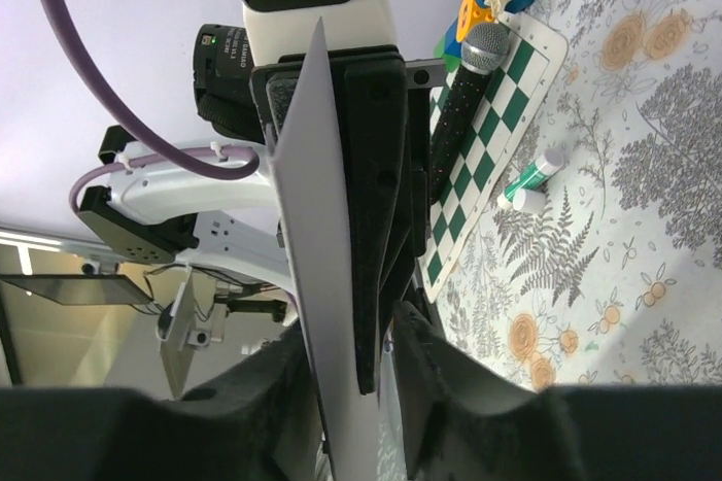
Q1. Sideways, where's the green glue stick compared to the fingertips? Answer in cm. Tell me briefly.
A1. Roughly 15.1cm right.

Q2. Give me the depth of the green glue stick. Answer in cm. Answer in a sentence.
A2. I'd say 35.9cm.

